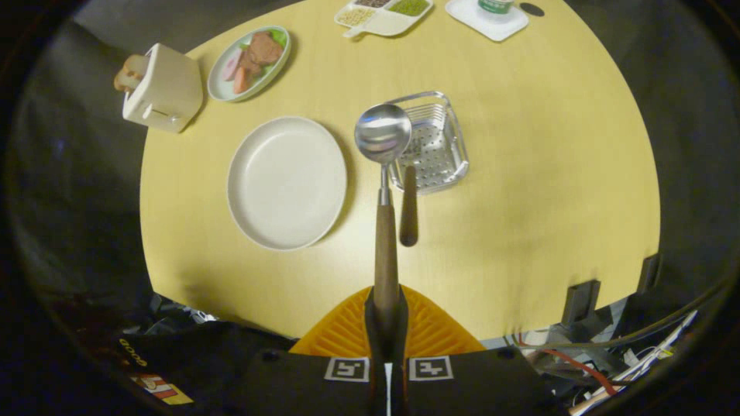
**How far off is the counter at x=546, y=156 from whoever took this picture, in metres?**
0.280 m.

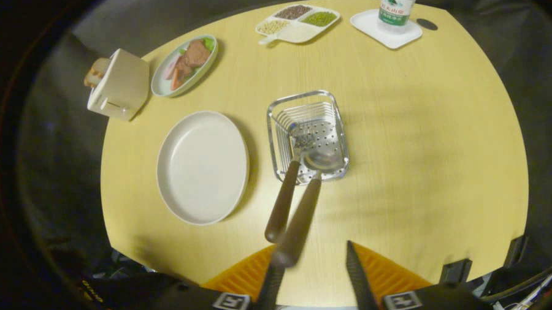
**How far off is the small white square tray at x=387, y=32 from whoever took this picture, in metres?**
0.296 m.

